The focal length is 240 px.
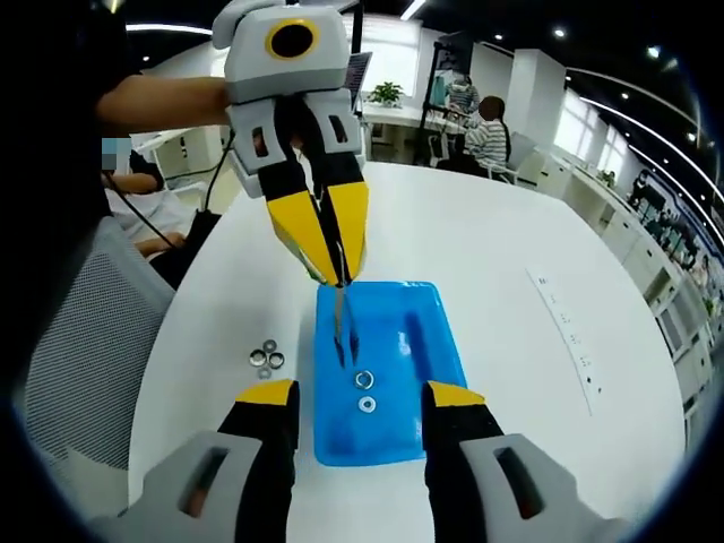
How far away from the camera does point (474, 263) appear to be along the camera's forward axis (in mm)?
363

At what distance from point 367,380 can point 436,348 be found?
2.93 inches

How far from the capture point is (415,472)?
6.14 inches

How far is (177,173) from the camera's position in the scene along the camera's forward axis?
99.73 inches

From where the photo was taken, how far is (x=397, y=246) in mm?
376

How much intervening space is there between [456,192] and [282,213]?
56.9 cm

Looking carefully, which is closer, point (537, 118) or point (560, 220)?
point (560, 220)

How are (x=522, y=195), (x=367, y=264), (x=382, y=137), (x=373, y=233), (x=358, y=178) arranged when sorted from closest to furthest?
(x=358, y=178) → (x=367, y=264) → (x=373, y=233) → (x=522, y=195) → (x=382, y=137)

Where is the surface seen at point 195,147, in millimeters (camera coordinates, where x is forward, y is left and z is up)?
(2274, 2256, 1735)

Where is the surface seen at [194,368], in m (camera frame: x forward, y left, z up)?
(0.202, 0.187, -0.101)

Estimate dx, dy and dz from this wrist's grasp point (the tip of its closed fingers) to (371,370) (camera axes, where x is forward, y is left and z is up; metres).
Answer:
(0.102, -0.004, -0.032)

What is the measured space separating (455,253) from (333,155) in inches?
12.17

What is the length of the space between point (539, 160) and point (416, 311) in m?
4.366

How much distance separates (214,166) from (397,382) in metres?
3.538

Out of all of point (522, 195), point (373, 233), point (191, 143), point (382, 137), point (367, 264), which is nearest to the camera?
point (367, 264)

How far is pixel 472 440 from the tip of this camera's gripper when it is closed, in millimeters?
75

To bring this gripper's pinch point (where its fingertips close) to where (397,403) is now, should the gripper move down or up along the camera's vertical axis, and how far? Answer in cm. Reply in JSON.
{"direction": "down", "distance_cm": 5.9}

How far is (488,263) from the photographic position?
1.203 feet

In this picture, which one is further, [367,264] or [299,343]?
[367,264]

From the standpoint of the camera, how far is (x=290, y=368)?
22.3 cm

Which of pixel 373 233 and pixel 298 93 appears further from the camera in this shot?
pixel 373 233

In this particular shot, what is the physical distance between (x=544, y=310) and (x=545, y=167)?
431.2 cm

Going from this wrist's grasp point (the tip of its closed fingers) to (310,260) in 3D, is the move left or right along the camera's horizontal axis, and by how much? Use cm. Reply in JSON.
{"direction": "left", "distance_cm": 2.7}

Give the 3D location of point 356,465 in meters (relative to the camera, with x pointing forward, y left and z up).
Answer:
(0.123, 0.004, -0.126)

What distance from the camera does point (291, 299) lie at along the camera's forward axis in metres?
0.285

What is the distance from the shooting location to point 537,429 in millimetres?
173

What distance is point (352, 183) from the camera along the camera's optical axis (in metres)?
0.115
